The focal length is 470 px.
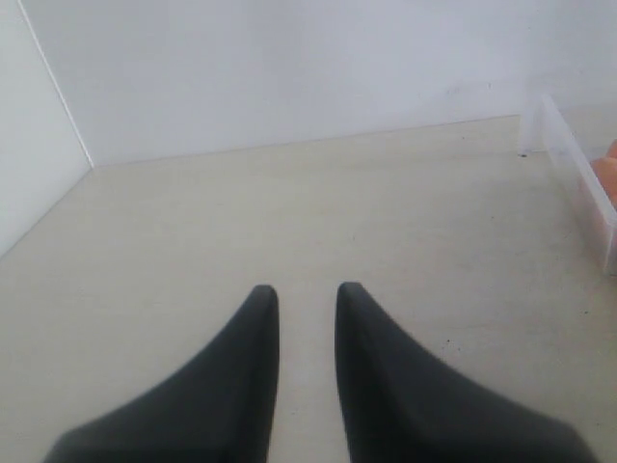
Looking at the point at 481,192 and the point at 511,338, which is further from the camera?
the point at 481,192

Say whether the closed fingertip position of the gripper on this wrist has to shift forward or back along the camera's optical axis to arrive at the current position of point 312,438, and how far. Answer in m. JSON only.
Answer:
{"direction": "forward", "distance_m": 0.171}

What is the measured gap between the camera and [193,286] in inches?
17.28

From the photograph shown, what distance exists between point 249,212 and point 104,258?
0.160 metres

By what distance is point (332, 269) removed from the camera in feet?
1.402

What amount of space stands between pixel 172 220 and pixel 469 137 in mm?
387

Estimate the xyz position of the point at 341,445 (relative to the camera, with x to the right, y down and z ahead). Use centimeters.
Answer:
(2.1, 13.9, 28.3)

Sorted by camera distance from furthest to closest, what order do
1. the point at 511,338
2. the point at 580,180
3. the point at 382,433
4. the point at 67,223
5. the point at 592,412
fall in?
the point at 67,223 > the point at 580,180 > the point at 511,338 > the point at 592,412 > the point at 382,433

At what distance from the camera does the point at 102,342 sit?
0.395 meters

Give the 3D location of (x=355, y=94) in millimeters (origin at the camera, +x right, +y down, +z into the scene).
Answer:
(66, -157, 638)

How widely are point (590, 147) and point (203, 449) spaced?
59.6cm

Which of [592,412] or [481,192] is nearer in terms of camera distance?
[592,412]

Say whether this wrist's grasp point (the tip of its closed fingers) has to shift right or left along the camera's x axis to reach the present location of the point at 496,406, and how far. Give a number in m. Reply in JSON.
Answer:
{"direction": "right", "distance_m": 0.024}

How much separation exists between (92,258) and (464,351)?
38.7 centimetres

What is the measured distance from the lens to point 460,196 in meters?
0.497

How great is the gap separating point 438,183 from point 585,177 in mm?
158

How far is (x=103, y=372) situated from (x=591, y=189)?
40.4 centimetres

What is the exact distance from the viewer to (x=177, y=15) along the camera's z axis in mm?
593

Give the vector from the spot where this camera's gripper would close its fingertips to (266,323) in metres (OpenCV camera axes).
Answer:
(-0.009, -0.010, -0.026)

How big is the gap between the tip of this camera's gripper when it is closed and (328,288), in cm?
28.8

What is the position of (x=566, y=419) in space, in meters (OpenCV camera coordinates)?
(0.149, 0.119, 0.274)

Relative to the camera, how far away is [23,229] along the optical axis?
58.6cm

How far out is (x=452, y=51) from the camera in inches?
23.63

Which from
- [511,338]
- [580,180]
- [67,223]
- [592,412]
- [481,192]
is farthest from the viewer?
[67,223]

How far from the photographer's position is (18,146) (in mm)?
583

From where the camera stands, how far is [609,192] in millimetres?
389

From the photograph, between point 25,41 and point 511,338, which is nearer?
point 511,338
